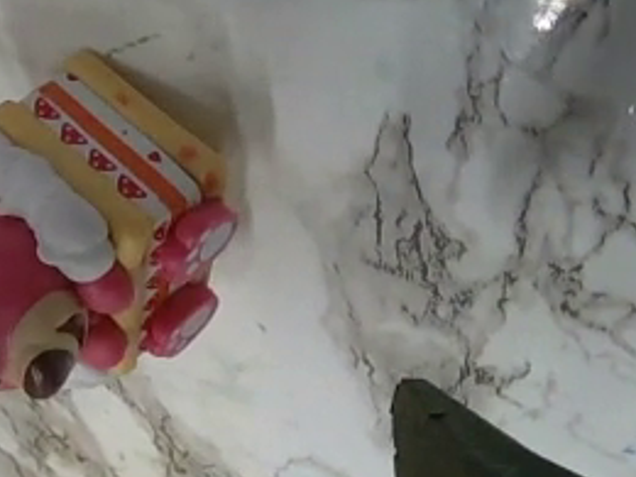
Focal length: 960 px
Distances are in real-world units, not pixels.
Query: Measure the spot at pixel <260, 309> to the spot at pixel <8, 201>, straight line. Roughly is fine. Reply in plain English.
Result: Roughly 75 mm in a straight line.
Query: I want to know how far the spot at pixel <206, 470> is from the camera. Roughly is fine. Reply in plain English.
Result: Roughly 281 mm.
Query: Give the depth of the spot at pixel <348, 365> relative to the camera. Roughly is fine. Reply in plain English.
Result: It's 215 mm away.
Query: Is it the case that the spot at pixel <360, 72> is closer to the camera than the spot at pixel <284, 434>? True or false?
Result: True
Query: Camera-to-spot at pixel <8, 201> range? Roughly is fine. Reply in plain English.
Result: Somewhere near 148 mm.
